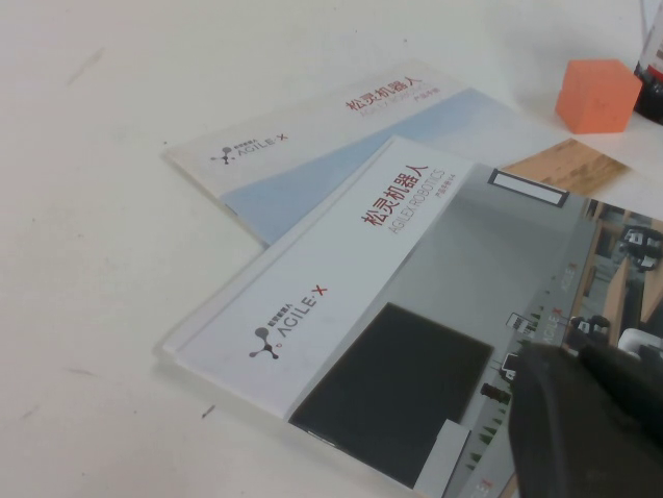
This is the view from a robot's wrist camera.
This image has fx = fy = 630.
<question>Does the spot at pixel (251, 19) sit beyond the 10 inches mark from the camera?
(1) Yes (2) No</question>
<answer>1</answer>
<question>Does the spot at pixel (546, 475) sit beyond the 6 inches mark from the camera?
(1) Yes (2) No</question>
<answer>2</answer>
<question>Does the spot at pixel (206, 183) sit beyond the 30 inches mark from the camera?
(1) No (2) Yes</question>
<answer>1</answer>
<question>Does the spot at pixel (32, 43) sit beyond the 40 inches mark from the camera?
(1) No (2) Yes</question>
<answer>1</answer>
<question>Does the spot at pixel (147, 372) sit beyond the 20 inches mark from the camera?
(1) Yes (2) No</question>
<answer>2</answer>
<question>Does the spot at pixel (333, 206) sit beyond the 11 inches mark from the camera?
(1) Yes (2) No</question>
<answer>1</answer>
